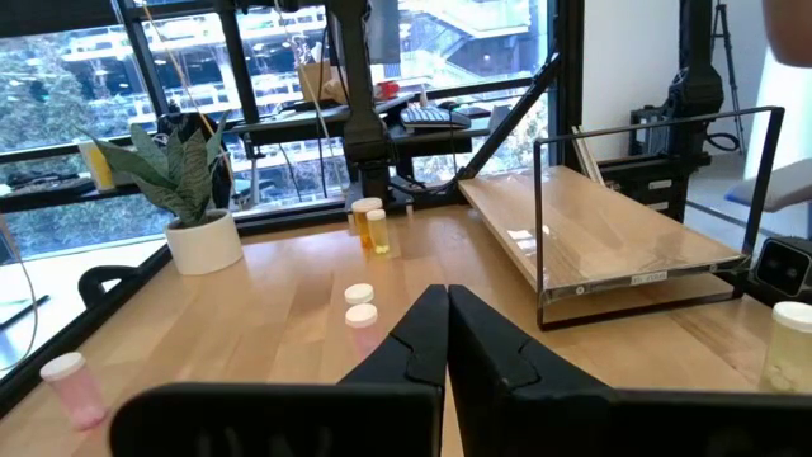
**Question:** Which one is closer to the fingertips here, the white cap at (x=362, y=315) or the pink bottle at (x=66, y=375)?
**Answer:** the white cap

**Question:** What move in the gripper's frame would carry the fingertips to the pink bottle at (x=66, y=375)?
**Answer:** 28.3 cm left, then 16.0 cm down, then 16.7 cm forward

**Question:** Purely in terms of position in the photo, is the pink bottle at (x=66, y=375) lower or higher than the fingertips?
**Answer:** lower

